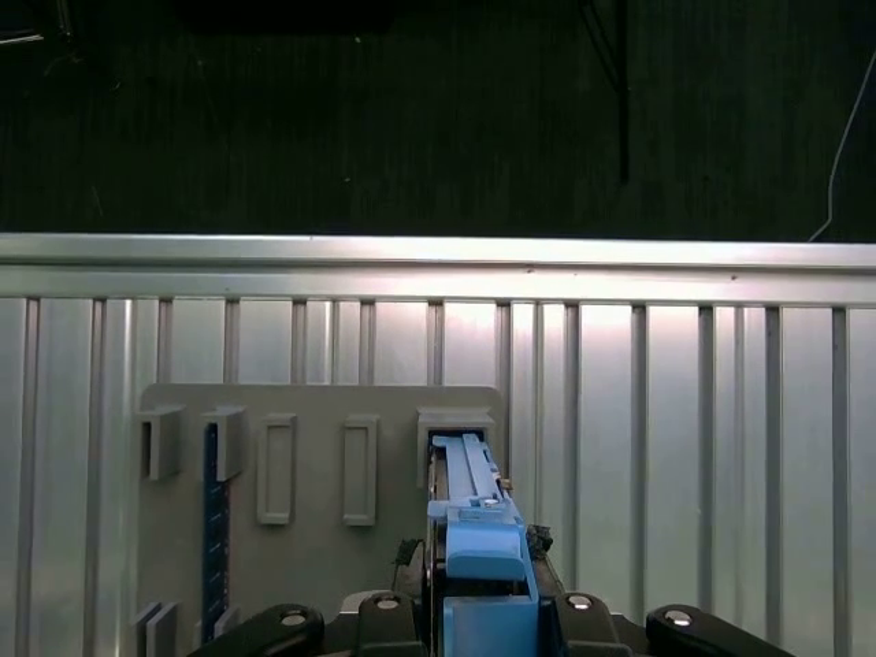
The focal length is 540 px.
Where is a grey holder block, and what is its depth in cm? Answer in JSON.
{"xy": [275, 448], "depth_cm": 29.9}
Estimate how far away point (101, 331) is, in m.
0.315
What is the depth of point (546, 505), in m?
0.313
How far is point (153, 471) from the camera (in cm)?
28.2
